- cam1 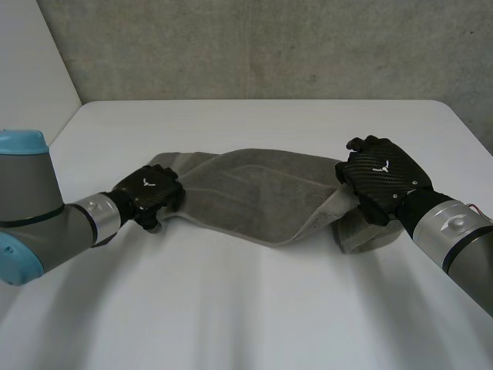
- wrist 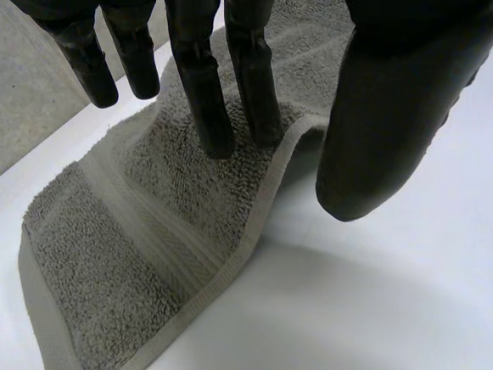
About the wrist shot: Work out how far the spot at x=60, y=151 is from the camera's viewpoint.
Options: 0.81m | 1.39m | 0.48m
0.48m
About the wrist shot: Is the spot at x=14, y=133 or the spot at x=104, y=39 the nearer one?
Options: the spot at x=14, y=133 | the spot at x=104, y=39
the spot at x=14, y=133
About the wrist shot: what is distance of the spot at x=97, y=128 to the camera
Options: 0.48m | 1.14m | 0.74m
0.48m
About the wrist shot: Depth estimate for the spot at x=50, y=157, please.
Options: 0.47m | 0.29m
0.47m
